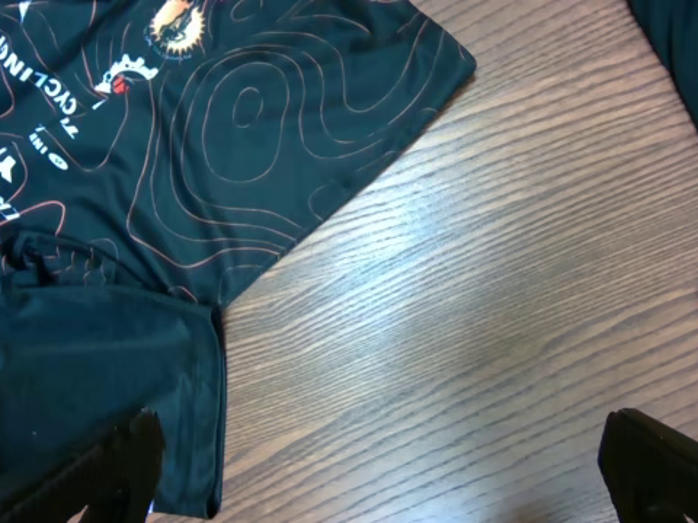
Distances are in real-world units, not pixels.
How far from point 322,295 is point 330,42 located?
0.180 m

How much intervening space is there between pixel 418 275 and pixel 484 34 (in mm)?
174

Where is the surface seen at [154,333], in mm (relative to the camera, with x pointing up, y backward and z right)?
(-53, -356, -142)

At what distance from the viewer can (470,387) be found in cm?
31.7

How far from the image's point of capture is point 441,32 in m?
0.320

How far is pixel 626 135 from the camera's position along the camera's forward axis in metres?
0.301

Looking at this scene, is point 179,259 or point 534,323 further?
point 179,259

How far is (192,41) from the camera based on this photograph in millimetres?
356

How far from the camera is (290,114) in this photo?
34.1cm

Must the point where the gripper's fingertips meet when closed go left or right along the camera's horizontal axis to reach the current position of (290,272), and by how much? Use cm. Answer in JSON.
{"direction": "left", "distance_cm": 4.8}

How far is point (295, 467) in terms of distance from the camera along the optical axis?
1.107ft

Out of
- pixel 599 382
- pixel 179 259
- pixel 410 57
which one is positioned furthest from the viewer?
pixel 179 259

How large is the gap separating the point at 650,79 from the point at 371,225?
21.1cm

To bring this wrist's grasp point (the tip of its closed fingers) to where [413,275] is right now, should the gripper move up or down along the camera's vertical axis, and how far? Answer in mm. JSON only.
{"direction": "up", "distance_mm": 25}

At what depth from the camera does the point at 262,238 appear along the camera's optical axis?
0.344 metres

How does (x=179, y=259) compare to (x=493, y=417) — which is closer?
(x=493, y=417)

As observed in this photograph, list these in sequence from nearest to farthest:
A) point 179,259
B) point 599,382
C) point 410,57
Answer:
point 599,382 → point 410,57 → point 179,259

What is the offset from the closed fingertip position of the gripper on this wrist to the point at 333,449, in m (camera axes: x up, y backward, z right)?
(-0.098, -0.238, -0.017)

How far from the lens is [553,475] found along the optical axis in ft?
1.003

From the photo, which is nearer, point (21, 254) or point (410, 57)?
point (410, 57)

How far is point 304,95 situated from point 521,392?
256 mm

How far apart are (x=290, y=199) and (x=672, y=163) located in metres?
0.260

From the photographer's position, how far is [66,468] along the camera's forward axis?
70 millimetres

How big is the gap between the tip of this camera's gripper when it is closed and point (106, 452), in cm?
4.8

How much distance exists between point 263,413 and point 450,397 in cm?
13.3

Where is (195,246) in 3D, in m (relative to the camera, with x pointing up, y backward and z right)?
(0.011, -0.352, -0.111)

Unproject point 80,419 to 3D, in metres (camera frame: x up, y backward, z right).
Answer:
(-0.118, -0.366, -0.201)
